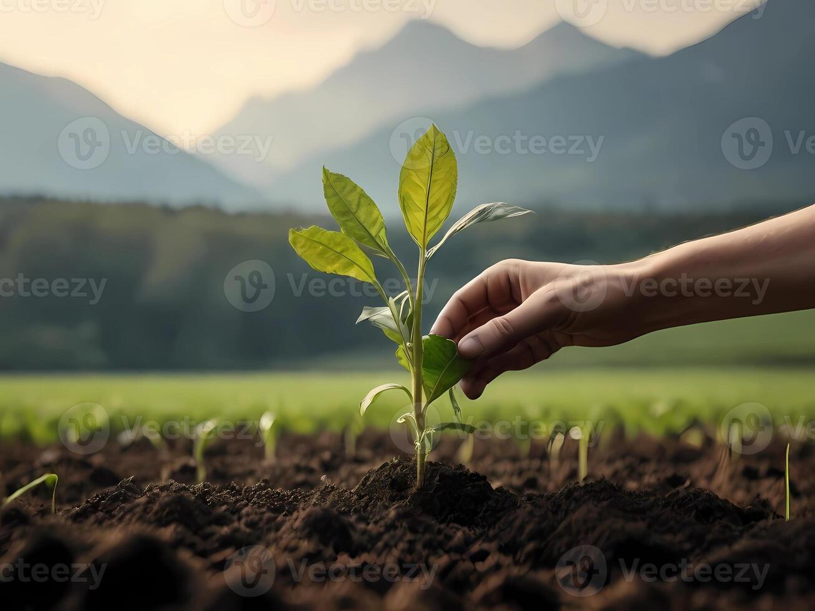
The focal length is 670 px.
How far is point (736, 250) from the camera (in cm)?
51.2
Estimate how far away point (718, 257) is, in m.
0.515
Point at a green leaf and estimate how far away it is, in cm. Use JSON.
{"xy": [427, 186], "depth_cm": 47.3}
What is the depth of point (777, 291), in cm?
52.0
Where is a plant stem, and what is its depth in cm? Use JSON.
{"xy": [418, 370], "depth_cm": 47.6}
